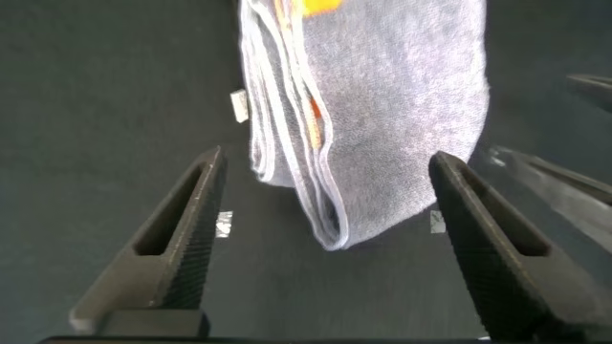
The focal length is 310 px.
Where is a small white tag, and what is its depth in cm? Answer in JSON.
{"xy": [239, 96], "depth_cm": 26.3}
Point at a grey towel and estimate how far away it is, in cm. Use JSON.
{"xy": [356, 55], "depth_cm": 22.4}
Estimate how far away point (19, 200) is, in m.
0.253
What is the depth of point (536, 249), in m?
0.083
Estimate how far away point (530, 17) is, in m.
0.296
